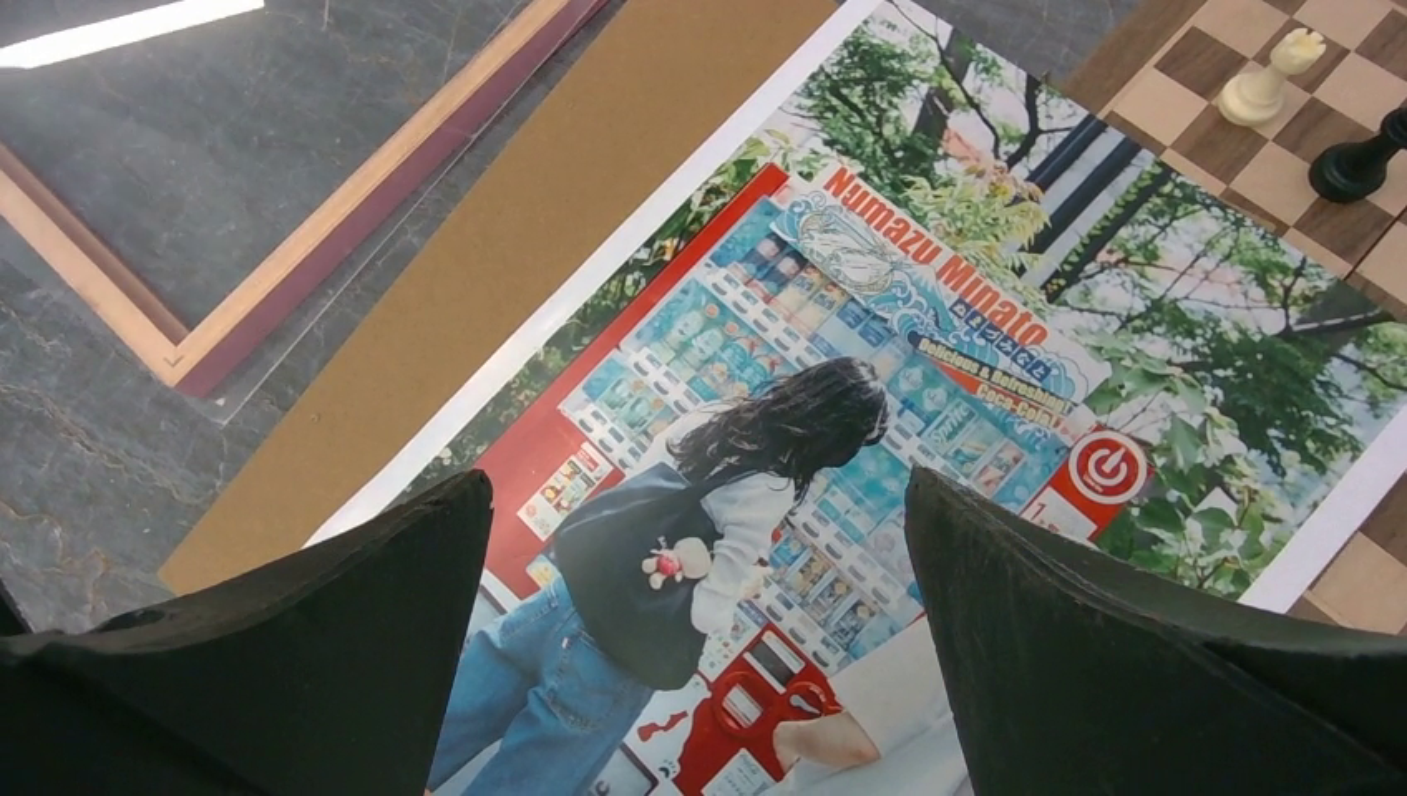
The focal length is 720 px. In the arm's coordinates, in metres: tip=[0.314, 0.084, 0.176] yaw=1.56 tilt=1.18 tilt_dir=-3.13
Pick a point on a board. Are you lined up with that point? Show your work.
Board: at (1248, 161)
Going straight down, the gripper lands at: (717, 549)
Offset right in the picture ≈ 0.233 m
Offset up in the picture ≈ 0.165 m
Picture right, in the arm's axes = (cos(yaw), sin(yaw)) = (cos(1.56), sin(1.56)) = (0.011, 1.000)
Picture up, in the arm's axes = (-sin(yaw), cos(yaw)) = (-1.000, 0.011)
Move = offset right * picture right + offset up * picture up = 0.233 * (0.011, 1.000) + 0.165 * (-1.000, 0.011) = (-0.162, 0.235) m
New position = tip + move = (0.314, 0.084) + (-0.162, 0.235) = (0.152, 0.319) m
Distance to move = sqrt((-0.162)^2 + 0.235^2) = 0.285 m
Lined up (within 0.02 m)? 0.285 >= 0.02, so no
